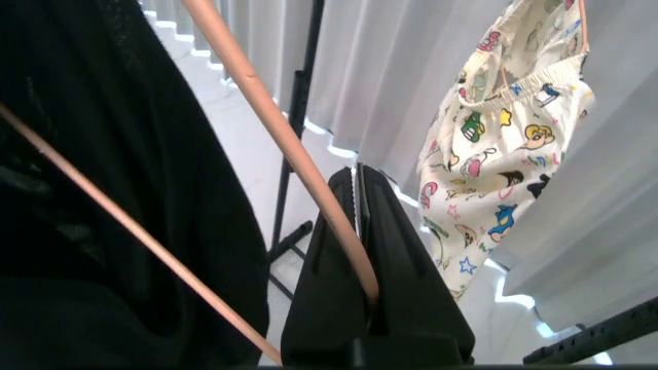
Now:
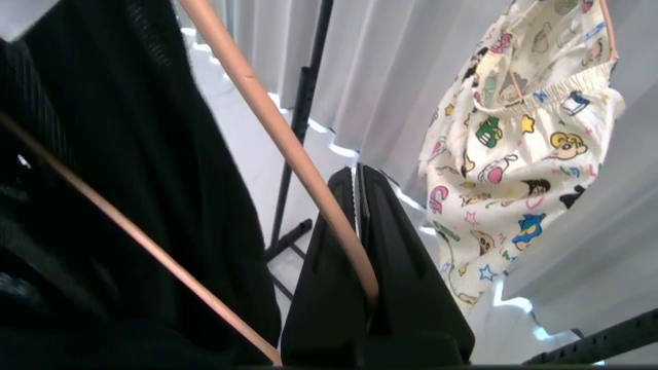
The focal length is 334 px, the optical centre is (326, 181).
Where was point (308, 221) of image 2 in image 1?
[309, 222]
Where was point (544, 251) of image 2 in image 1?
[543, 245]
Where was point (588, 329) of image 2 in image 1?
[591, 323]
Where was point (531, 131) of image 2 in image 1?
[508, 124]
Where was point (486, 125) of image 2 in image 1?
[471, 121]
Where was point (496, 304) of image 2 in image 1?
[497, 300]
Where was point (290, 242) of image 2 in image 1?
[291, 244]
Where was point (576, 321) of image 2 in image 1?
[580, 315]
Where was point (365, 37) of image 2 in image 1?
[360, 39]
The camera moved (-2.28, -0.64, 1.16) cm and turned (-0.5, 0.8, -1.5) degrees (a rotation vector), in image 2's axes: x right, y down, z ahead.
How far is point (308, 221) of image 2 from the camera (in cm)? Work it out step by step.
Same point in image 1: (309, 222)
Lens distortion: small
Without the rotation = (309, 222) rotated by (0.5, -0.8, 1.5) degrees = (303, 219)
Parallax in x = 303 − 308 = -5 px, too small to triangulate
Depth ≈ 132.6 cm
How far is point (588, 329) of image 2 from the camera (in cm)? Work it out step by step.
Same point in image 1: (591, 323)
Lens distortion: small
Without the rotation = (591, 323) rotated by (0.5, -0.8, 1.5) degrees = (579, 325)
Parallax in x = 579 − 588 = -9 px, too small to triangulate
Depth ≈ 108.4 cm
